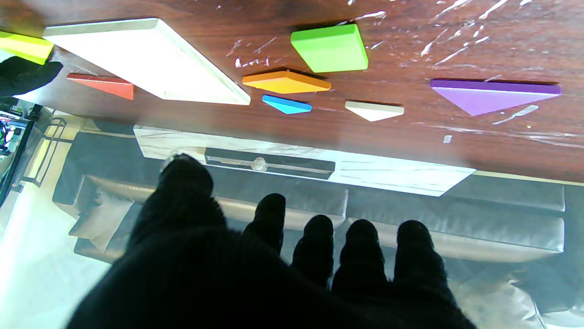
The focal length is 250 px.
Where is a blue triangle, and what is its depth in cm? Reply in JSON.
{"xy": [290, 106], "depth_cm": 32.3}
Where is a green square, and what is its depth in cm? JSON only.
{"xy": [329, 47], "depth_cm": 18.3}
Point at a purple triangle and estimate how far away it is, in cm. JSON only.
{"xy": [481, 97], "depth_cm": 22.1}
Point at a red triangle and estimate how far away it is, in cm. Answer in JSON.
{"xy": [112, 85], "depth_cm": 36.1}
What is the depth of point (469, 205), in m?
0.560
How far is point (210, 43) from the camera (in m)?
0.221
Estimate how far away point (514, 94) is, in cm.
20.4
